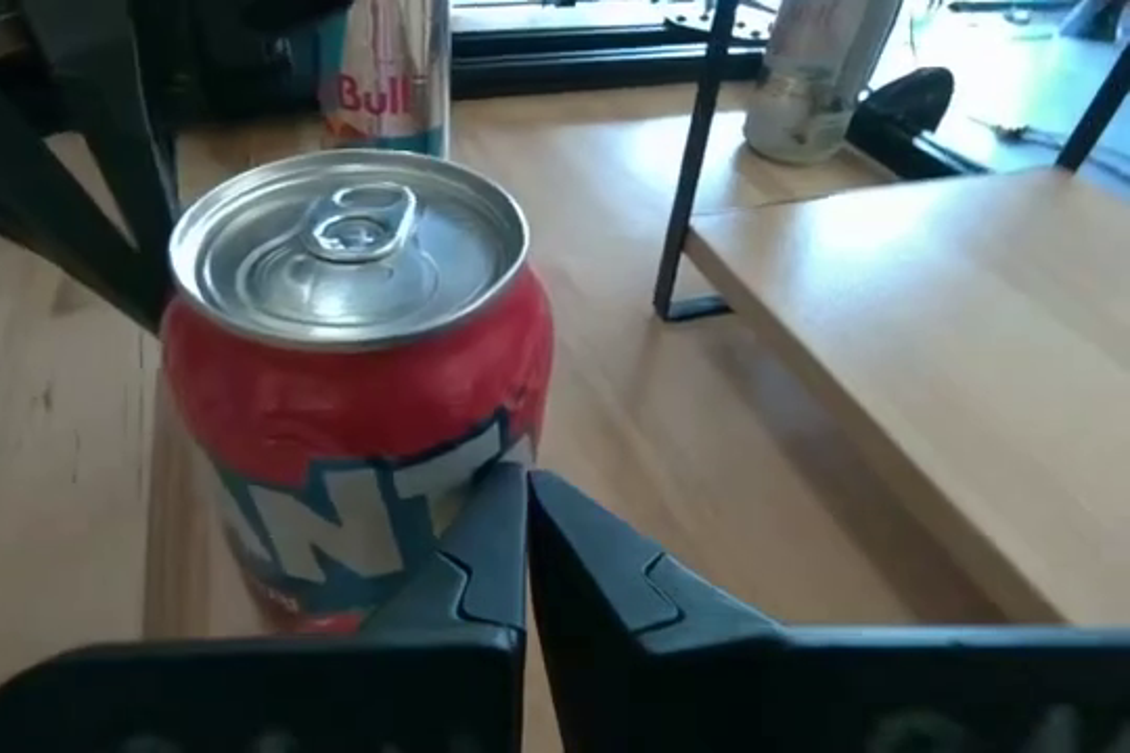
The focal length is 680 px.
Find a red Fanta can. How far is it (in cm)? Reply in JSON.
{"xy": [360, 325], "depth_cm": 9.6}
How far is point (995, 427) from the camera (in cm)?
19.0
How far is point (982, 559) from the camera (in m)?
0.164
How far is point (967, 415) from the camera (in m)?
0.193
